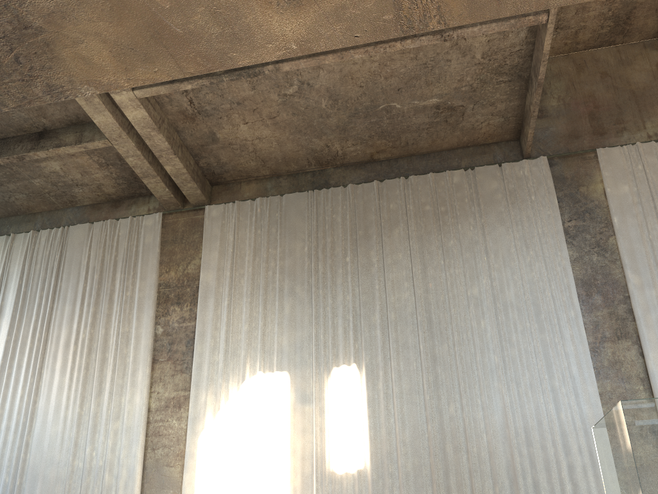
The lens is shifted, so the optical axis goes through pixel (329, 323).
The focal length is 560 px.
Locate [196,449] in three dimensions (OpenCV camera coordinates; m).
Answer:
(-2.58, 2.46, 11.03)

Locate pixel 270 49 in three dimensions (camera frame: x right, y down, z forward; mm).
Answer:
(-367, -1707, 3527)

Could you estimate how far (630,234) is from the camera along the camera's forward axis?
1092 centimetres

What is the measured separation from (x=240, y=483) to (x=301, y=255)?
192 inches

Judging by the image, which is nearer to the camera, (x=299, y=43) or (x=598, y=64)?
(x=299, y=43)

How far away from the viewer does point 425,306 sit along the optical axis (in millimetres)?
11245

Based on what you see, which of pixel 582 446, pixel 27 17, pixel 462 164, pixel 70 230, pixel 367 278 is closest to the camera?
pixel 27 17

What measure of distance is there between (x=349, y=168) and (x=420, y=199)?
1.99m

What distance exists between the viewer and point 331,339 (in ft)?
37.1

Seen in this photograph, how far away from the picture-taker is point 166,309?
12.6 metres

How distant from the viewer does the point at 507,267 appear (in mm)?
11166

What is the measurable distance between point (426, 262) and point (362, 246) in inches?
55.8

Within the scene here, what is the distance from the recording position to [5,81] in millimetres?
3702

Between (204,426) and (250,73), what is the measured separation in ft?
21.7

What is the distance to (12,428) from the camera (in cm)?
1206

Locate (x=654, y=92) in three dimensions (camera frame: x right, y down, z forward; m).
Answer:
(7.03, -4.99, 12.20)

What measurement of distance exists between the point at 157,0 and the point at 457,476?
8.68 m

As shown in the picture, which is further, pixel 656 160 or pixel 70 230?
pixel 70 230

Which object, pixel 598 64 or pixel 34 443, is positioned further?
pixel 598 64

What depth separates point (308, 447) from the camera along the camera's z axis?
34.8ft

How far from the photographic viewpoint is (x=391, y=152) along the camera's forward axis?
12.7 metres

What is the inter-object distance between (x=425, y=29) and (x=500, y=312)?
8067 mm

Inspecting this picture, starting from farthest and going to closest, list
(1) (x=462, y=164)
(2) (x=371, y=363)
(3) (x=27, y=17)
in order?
(1) (x=462, y=164) → (2) (x=371, y=363) → (3) (x=27, y=17)
